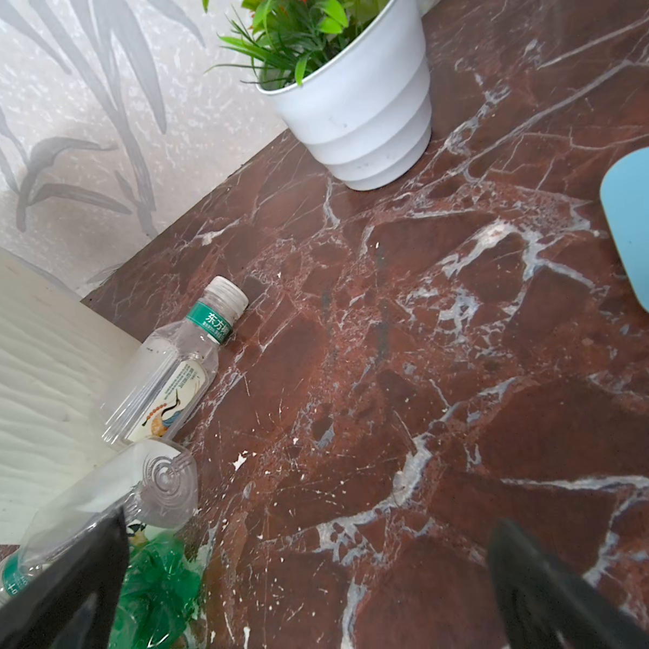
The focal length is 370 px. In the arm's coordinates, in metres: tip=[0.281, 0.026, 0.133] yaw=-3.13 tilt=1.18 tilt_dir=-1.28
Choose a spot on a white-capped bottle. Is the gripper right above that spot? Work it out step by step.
White-capped bottle: pixel (151, 399)
Going straight down, the gripper lands at: (439, 570)
Offset right in the picture ≈ -0.191 m
Offset up in the picture ≈ 0.117 m
Picture right, in the arm's axes = (cos(yaw), sin(yaw)) = (cos(-3.13), sin(-3.13)) = (-1.000, -0.012)
Picture up, in the arm's axes = (-sin(yaw), cos(yaw)) = (0.012, -1.000)
Move = offset right × picture right + offset up × picture up = -0.191 × (-1.000, -0.012) + 0.117 × (0.012, -1.000) = (0.192, -0.115) m
Goal = tip + move = (0.281, 0.026) + (0.192, -0.115) = (0.473, -0.089) m
Distance to move = √(0.192² + (-0.115)²) = 0.224 m
Lined up (within 0.02 m)? 0.224 ≥ 0.02, so no
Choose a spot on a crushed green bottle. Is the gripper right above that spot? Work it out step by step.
Crushed green bottle: pixel (162, 575)
Going straight down, the gripper lands at: (439, 570)
Offset right in the picture ≈ -0.169 m
Offset up in the picture ≈ 0.004 m
Picture right, in the arm's axes = (cos(yaw), sin(yaw)) = (cos(-3.13), sin(-3.13)) = (-1.000, -0.012)
Picture up, in the arm's axes = (-sin(yaw), cos(yaw)) = (0.012, -1.000)
Move = offset right × picture right + offset up × picture up = -0.169 × (-1.000, -0.012) + 0.004 × (0.012, -1.000) = (0.169, -0.002) m
Goal = tip + move = (0.281, 0.026) + (0.169, -0.002) = (0.450, 0.024) m
Distance to move = √(0.169² + (-0.002)²) = 0.169 m
Lined up (within 0.02 m)? 0.169 ≥ 0.02, so no
